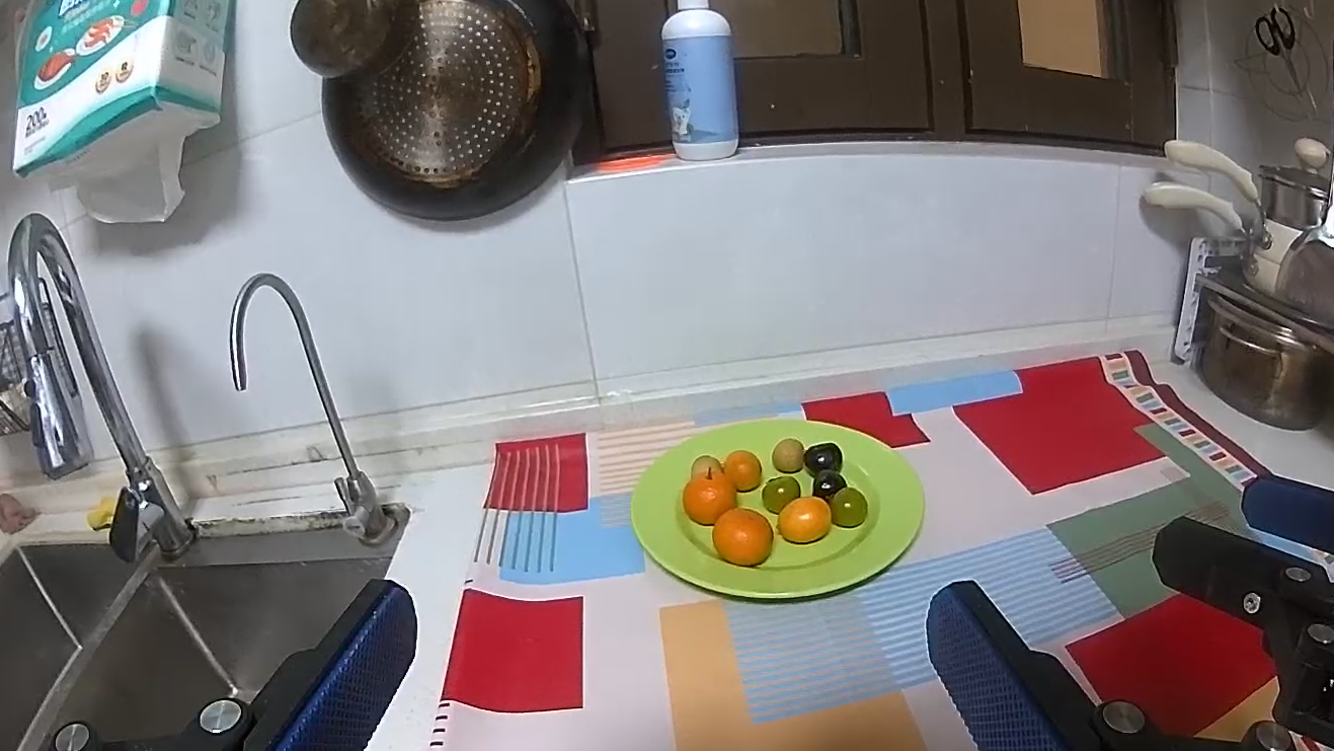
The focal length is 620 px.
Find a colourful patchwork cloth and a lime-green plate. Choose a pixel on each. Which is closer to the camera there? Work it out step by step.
Colourful patchwork cloth: pixel (811, 715), depth ≈ 30.2 cm
Lime-green plate: pixel (882, 532), depth ≈ 41.1 cm
Depths: 30.2 < 41.1
Answer: colourful patchwork cloth
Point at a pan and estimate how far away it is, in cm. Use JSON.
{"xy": [452, 86], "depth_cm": 40.5}
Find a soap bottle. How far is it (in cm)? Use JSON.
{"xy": [700, 66], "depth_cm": 46.0}
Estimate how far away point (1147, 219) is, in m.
0.541
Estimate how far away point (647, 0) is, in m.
0.481
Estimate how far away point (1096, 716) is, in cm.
6.3
